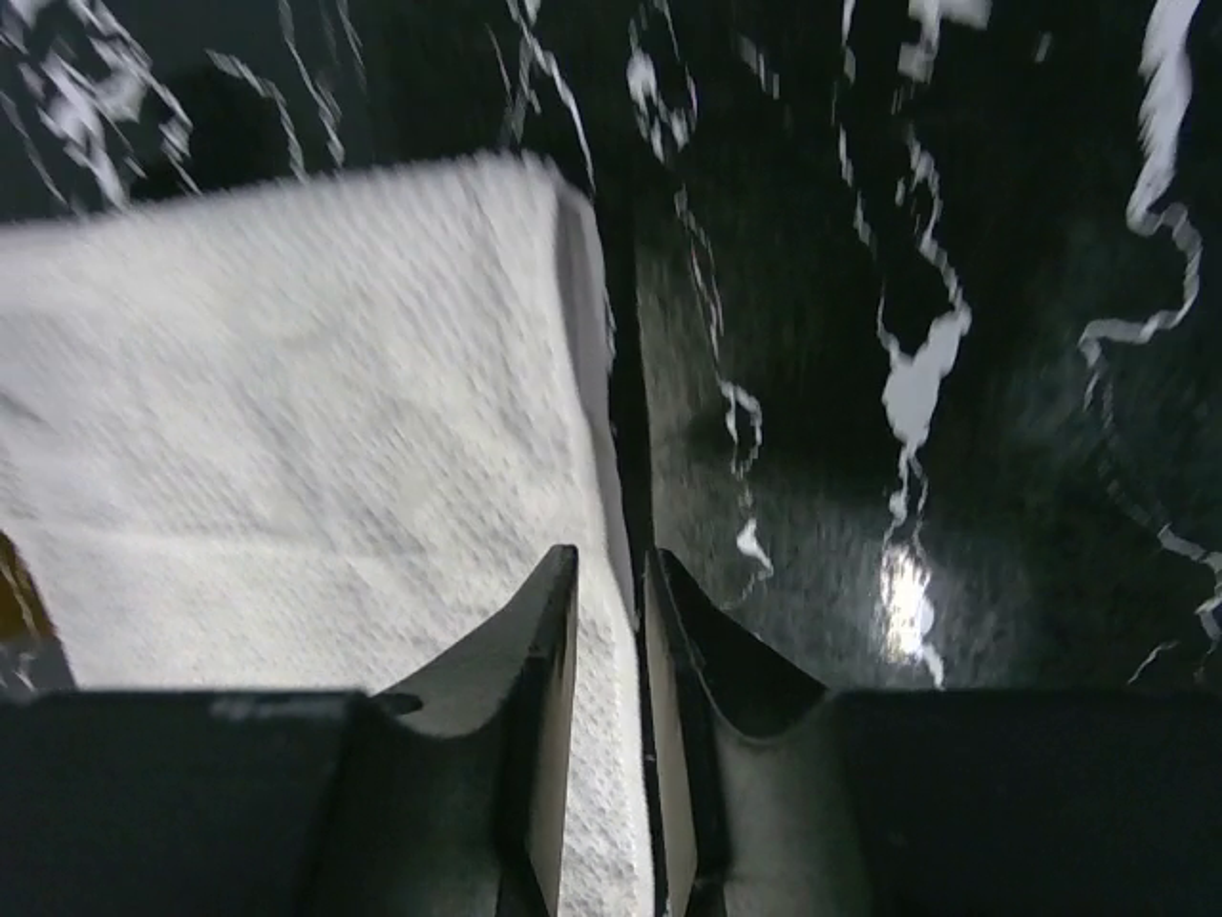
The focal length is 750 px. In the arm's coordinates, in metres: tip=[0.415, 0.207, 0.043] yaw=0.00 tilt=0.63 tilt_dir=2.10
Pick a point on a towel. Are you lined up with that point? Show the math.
Towel: pixel (302, 411)
Where the gripper would land if lowered straight down: (666, 497)
Gap right in the image ≈ -0.103 m
Gap up in the image ≈ 0.015 m
Image right, in the arm's axes = (cos(yaw), sin(yaw)) = (cos(0.00), sin(0.00)) = (1.000, 0.000)
Image up, in the arm's axes = (-sin(yaw), cos(yaw)) = (0.000, 1.000)
Move = gap right · image right + gap up · image up = -0.103 · (1.000, 0.000) + 0.015 · (0.000, 1.000) = (-0.103, 0.015) m
New position = tip + move = (0.415, 0.207) + (-0.103, 0.015) = (0.312, 0.222) m
Distance to move = √((-0.103)² + 0.015²) = 0.104 m
Lined up (within 0.02 m)? 0.104 ≥ 0.02, so no
